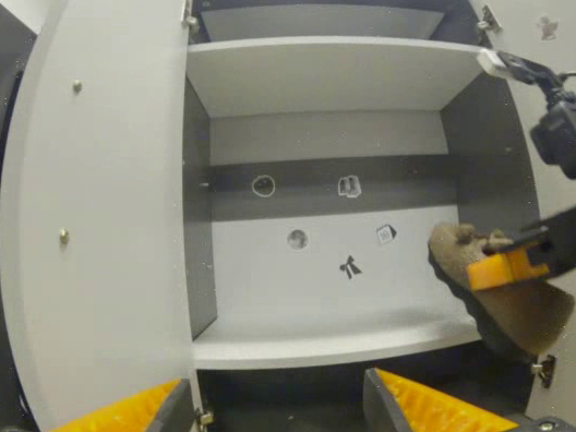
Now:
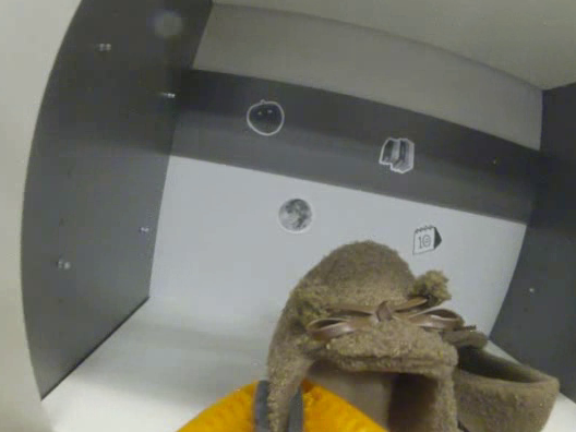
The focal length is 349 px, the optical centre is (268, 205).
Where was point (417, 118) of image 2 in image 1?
[356, 160]
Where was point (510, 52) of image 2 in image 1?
[400, 99]
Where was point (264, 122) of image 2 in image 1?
[263, 189]
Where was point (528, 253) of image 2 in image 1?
[466, 223]
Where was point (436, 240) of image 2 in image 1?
[393, 232]
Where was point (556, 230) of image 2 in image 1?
[475, 201]
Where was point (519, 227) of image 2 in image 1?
[451, 207]
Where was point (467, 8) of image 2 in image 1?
[357, 86]
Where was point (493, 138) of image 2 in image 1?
[410, 157]
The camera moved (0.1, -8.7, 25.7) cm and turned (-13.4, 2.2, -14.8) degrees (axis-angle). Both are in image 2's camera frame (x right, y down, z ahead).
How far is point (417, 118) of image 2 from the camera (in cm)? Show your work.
Match in image 1: (356, 160)
Lens distortion: too large to triangulate
Depth by eye ≈ 39.7 cm
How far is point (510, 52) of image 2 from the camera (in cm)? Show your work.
Match in image 1: (400, 99)
Lens distortion: too large to triangulate
Depth by eye ≈ 33.6 cm
